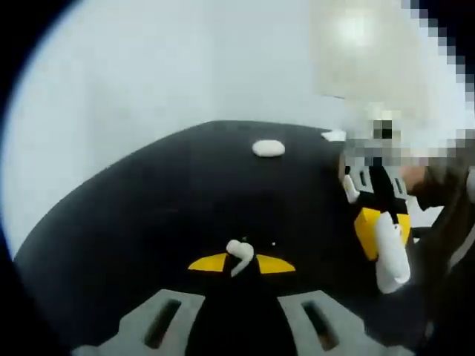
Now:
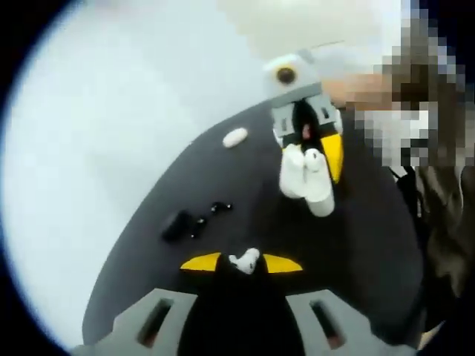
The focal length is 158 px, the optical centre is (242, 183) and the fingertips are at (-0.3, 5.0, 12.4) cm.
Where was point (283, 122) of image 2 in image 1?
[361, 175]
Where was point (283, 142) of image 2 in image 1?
[359, 198]
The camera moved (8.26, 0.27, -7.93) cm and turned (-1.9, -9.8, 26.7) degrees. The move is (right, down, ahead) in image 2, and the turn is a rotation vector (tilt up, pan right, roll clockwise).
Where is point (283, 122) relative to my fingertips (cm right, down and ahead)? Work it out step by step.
Same point in image 1: (361, 175)
Lens distortion: too large to triangulate
Depth by eye ~ 19.2 cm
Right of the camera ~ 5.5 cm
Down from the camera ~ -8.0 cm
From the fingertips = (right, down, depth) - fingertips = (5.5, -8.0, 19.2) - (-0.3, 5.0, 12.4) = (5.8, -13.0, 6.8) cm
Between the fingers? no
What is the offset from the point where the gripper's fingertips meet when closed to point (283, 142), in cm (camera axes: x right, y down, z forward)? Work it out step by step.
Same point in image 1: (359, 198)
Lens distortion: too large to triangulate
Depth by eye ~ 18.6 cm
Right of the camera ~ 5.1 cm
Down from the camera ~ -5.0 cm
From the fingertips = (right, down, depth) - fingertips = (5.1, -5.0, 18.6) - (-0.3, 5.0, 12.4) = (5.4, -10.0, 6.2) cm
Between the fingers? no
